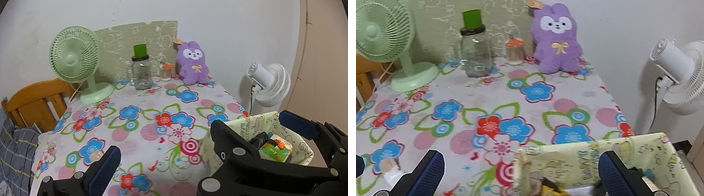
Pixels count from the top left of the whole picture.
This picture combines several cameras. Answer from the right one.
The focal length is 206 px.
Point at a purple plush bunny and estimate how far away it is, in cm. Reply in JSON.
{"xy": [557, 39], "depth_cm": 54.4}
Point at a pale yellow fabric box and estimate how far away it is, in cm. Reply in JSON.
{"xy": [589, 145], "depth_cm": 21.9}
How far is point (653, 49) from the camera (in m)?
0.602
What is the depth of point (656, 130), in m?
0.964
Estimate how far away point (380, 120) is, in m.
0.436
